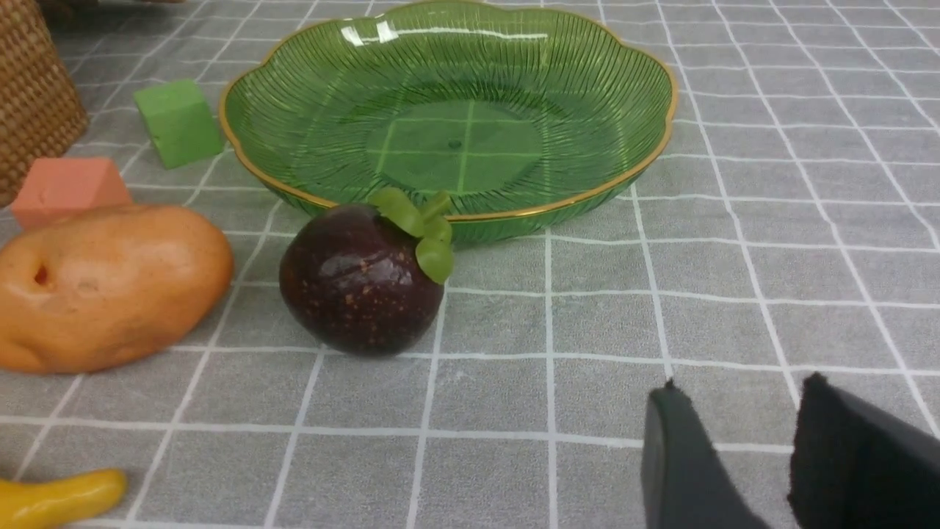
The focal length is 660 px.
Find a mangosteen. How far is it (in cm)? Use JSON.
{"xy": [359, 283], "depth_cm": 24.7}
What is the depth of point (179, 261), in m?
0.26
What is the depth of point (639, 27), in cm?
52.4
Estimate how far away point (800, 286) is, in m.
0.31
